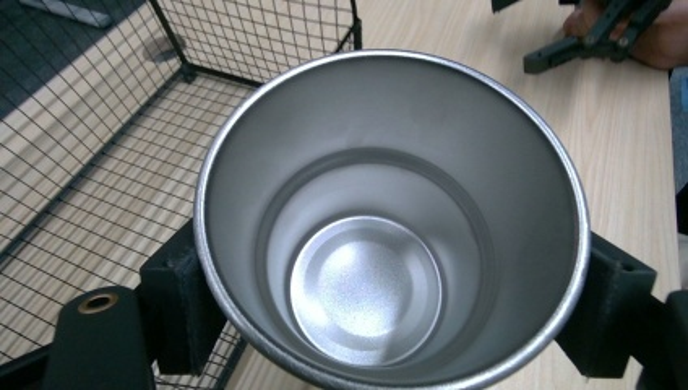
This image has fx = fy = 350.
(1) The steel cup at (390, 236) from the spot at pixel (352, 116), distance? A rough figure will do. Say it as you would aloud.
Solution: two inches
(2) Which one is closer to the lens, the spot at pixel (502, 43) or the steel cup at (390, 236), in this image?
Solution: the steel cup at (390, 236)
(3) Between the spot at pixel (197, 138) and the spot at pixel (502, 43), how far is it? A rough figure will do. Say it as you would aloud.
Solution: thirteen inches
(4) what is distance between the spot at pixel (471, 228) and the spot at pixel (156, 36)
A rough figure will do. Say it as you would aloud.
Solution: eighteen inches
